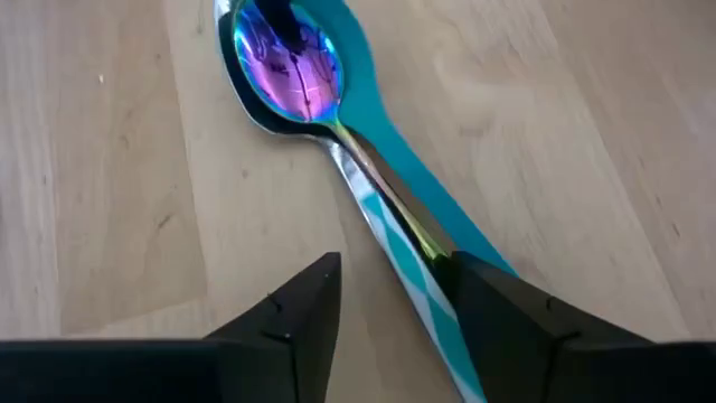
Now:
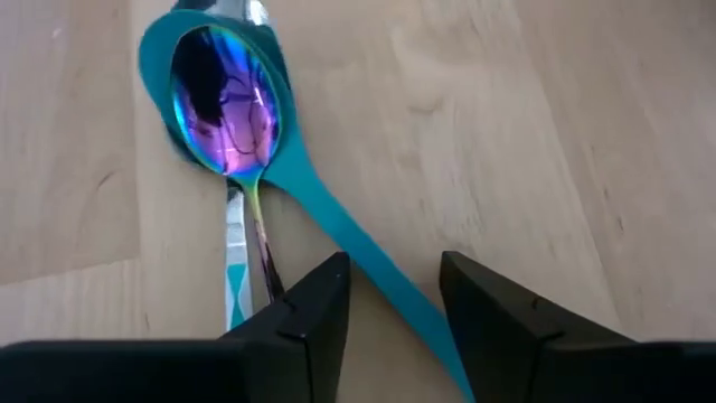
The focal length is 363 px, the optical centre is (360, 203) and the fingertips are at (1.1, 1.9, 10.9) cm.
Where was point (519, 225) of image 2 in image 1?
[580, 239]
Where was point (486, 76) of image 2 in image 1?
[529, 94]
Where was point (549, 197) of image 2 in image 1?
[604, 211]
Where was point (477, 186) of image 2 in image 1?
[533, 203]
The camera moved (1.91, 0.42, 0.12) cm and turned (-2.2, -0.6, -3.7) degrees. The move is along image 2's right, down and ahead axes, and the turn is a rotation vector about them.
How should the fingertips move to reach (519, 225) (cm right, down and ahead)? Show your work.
In image 1: (580, 239)
Lens distortion: small
With the camera's turn undone = (580, 239) rotated by (2.2, 0.6, 3.7) degrees = (582, 239)
Parallax in x = 582 − 519 = 63 px
Pixels from centre = 582 − 360 = 222 px
Depth = (focal length × move right − pixels from centre × move ahead) / parallax = (363 × 1.91 − 222 × 0.12) / 63 = (693.33 − 26.64) / 63 = 666.69 / 63 = 10.6 cm
Right of the camera = (x − centre x) × depth / focal length = (519 − 360) × 10.6 / 363 = 4.6 cm
Down from the camera = (y − centre y) × depth / focal length = (225 − 203) × 10.6 / 363 = 0.6 cm
From the fingertips = (right, down, depth) − fingertips = (4.6, 0.6, 10.6) − (1.1, 1.9, 10.9) = (3.5, -1.3, -0.3) cm
If I closed now, would that point be between the fingertips? maybe
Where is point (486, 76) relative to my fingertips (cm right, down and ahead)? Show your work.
In image 1: (529, 94)
Lens distortion: small
With the camera's turn undone = (529, 94) rotated by (2.2, 0.6, 3.7) degrees = (543, 90)
Parallax in x = 543 − 486 = 57 px
Pixels from centre = 543 − 360 = 183 px
Depth = (focal length × move right − pixels from centre × move ahead) / parallax = (363 × 1.91 − 183 × 0.12) / 57 = (693.33 − 21.96) / 57 = 671.37 / 57 = 11.8 cm
Right of the camera = (x − centre x) × depth / focal length = (486 − 360) × 11.8 / 363 = 4.1 cm
Down from the camera = (y − centre y) × depth / focal length = (76 − 203) × 11.8 / 363 = -4.1 cm
From the fingertips = (right, down, depth) − fingertips = (4.1, -4.1, 11.8) − (1.1, 1.9, 10.9) = (3.0, -6.0, 0.9) cm
If I closed now, would that point be between the fingertips? no
